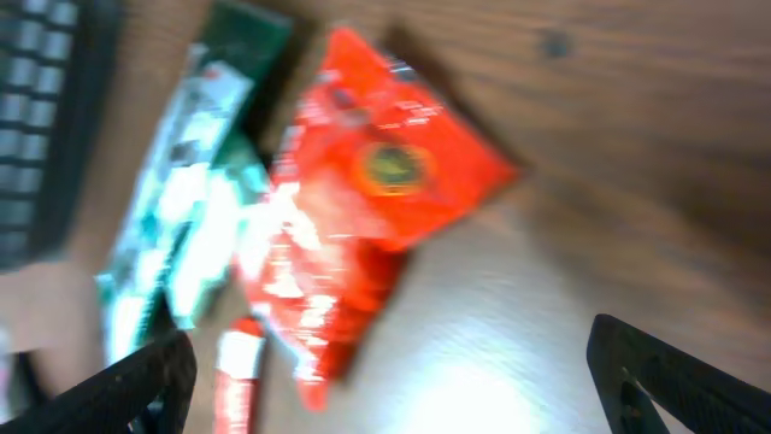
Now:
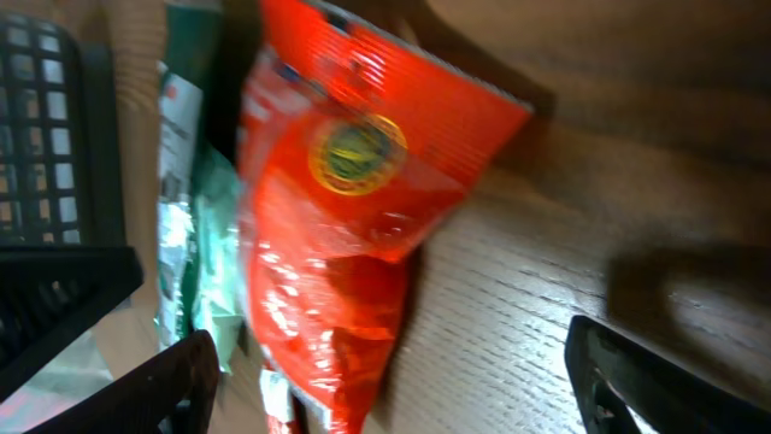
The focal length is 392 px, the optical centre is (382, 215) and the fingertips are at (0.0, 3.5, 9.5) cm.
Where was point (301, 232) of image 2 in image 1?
[338, 213]
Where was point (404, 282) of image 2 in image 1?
[391, 271]
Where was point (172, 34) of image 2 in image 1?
[216, 25]
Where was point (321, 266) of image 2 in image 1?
[347, 241]
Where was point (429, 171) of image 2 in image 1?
[445, 193]
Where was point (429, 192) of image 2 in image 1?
[442, 206]
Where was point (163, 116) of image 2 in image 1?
[199, 92]
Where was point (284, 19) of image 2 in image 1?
[354, 59]
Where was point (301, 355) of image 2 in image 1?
[297, 311]
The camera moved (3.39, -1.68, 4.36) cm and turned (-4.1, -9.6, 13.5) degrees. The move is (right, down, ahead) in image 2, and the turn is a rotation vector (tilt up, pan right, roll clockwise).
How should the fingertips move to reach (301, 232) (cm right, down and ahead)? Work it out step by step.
Same point in image 1: (338, 213)
Lens distortion: small
Without the rotation = (338, 213) rotated by (4.1, 9.6, -13.5) degrees = (401, 188)
Shift in x = 401 − 301 = 100 px
Pixels from centre = 401 − 382 = 19 px
Depth = (focal length × move right − pixels from centre × move ahead) ÷ shift = (392 × 3.39 − 19 × 4.36) ÷ 100 = (1328.88 − 82.84) ÷ 100 = 1246.04 ÷ 100 = 12.5 cm
Right of the camera = (x − centre x) × depth ÷ focal length = (301 − 382) × 12.5 ÷ 392 = -2.6 cm
Down from the camera = (y − centre y) × depth ÷ focal length = (232 − 215) × 12.5 ÷ 392 = 0.5 cm
From the fingertips = (right, down, depth) − fingertips = (-2.6, 0.5, 12.5) − (0.0, 3.5, 9.5) = (-2.6, -3.0, 3.0) cm
If I closed now, would that point be between the fingertips? no
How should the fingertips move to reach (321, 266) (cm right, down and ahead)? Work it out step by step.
Same point in image 1: (347, 241)
Lens distortion: small
Without the rotation = (347, 241) rotated by (4.1, 9.6, -13.5) degrees = (416, 213)
Shift in x = 416 − 321 = 95 px
Pixels from centre = 416 − 382 = 34 px
Depth = (focal length × move right − pixels from centre × move ahead) ÷ shift = (392 × 3.39 − 34 × 4.36) ÷ 95 = (1328.88 − 148.24) ÷ 95 = 1180.64 ÷ 95 = 12.4 cm
Right of the camera = (x − centre x) × depth ÷ focal length = (321 − 382) × 12.4 ÷ 392 = -1.9 cm
Down from the camera = (y − centre y) × depth ÷ focal length = (266 − 215) × 12.4 ÷ 392 = 1.6 cm
From the fingertips = (right, down, depth) − fingertips = (-1.9, 1.6, 12.4) − (0.0, 3.5, 9.5) = (-1.9, -1.9, 2.9) cm
If I closed now, would that point be between the fingertips? no
